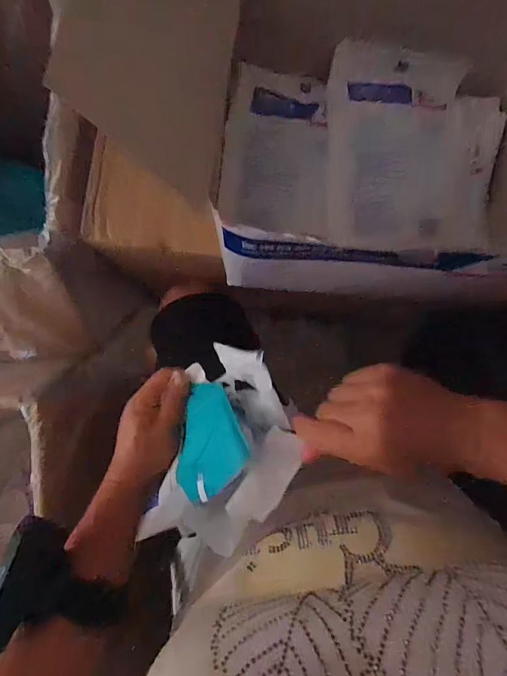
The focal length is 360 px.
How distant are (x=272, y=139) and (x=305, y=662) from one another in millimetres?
349

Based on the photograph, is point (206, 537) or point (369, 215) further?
point (369, 215)

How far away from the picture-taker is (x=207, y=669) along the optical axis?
6.65 inches

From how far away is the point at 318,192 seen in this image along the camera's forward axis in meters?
0.32

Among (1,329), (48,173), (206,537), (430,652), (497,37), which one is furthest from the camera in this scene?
(1,329)

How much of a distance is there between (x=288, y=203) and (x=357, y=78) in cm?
13.4

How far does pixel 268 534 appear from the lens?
0.27m

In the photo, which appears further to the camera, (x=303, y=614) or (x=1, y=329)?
(x=1, y=329)

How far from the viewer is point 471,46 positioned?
32.2 centimetres

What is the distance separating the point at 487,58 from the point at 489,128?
60 millimetres

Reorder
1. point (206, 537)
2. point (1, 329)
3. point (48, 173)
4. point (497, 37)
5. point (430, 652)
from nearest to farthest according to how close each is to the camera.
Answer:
1. point (430, 652)
2. point (206, 537)
3. point (497, 37)
4. point (48, 173)
5. point (1, 329)

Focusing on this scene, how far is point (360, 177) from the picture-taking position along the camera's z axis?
319 millimetres

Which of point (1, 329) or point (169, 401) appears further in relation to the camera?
point (1, 329)

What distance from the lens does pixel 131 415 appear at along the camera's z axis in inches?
13.22

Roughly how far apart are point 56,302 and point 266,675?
426 millimetres

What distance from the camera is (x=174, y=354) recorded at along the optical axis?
51.9 cm

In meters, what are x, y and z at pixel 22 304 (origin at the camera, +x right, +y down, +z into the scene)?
(-0.293, -0.044, 0.449)

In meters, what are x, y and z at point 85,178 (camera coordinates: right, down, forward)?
(-0.196, -0.186, 0.404)

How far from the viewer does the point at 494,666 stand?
16.2cm

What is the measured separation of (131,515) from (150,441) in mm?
60

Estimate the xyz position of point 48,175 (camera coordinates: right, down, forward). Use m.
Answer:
(-0.234, -0.186, 0.394)

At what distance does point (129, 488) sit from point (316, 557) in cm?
16.4

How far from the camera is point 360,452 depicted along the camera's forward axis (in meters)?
0.24
